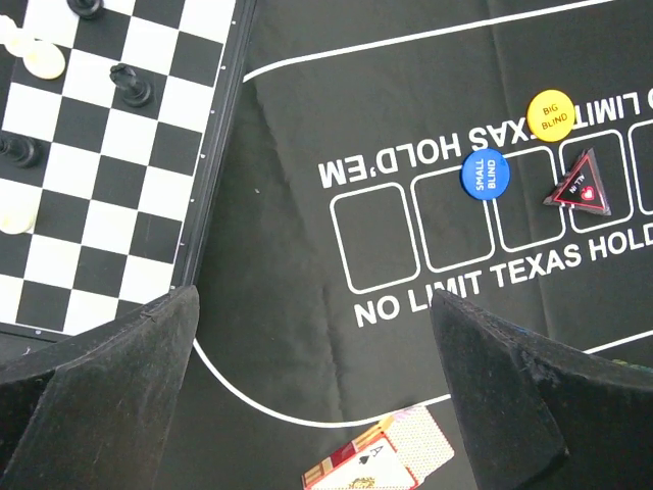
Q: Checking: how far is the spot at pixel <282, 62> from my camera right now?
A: 0.353 m
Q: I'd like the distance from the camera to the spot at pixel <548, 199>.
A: 0.392 m
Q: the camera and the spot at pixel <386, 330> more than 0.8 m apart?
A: no
